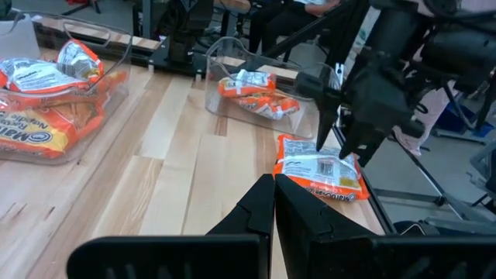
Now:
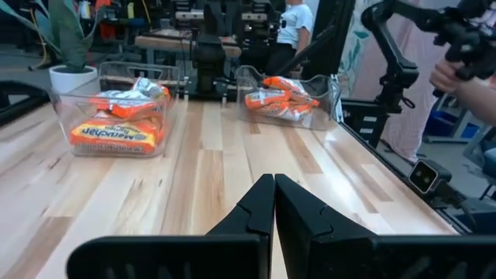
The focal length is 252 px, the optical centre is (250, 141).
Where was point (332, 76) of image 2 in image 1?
[338, 66]
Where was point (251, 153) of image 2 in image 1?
[202, 167]
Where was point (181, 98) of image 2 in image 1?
[144, 68]
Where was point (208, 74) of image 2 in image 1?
[183, 41]
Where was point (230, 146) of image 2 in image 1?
[178, 153]
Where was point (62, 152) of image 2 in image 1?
out of view
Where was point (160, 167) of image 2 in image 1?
[63, 184]
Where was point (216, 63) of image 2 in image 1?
[193, 29]
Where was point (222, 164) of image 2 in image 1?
[153, 185]
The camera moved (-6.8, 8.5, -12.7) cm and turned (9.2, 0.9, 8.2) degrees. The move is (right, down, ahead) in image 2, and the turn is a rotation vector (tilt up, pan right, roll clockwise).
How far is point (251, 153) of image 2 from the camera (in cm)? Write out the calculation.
Match in image 1: (202, 167)
Lens distortion: small
Corrected for the turn = (202, 167) rotated by (-9.2, -0.9, -8.2) degrees = (204, 216)
Disparity in y = 216 - 153 = 63 px
Pixels from centre = 216 - 141 = 75 px
Depth = (focal length * move down - pixels from centre * move ahead) / disparity = (252 * 8.5 - 75 * (-12.7)) / 63 = (2142 - (-952.5)) / 63 = 3094.5 / 63 = 49.1 cm
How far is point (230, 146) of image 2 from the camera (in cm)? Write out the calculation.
Match in image 1: (178, 153)
Lens distortion: small
Corrected for the turn = (178, 153) rotated by (-9.2, -0.9, -8.2) degrees = (177, 205)
Disparity in y = 205 - 146 = 59 px
Pixels from centre = 205 - 141 = 64 px
Depth = (focal length * move down - pixels from centre * move ahead) / disparity = (252 * 8.5 - 64 * (-12.7)) / 59 = (2142 - (-812.8)) / 59 = 2954.8 / 59 = 50.1 cm
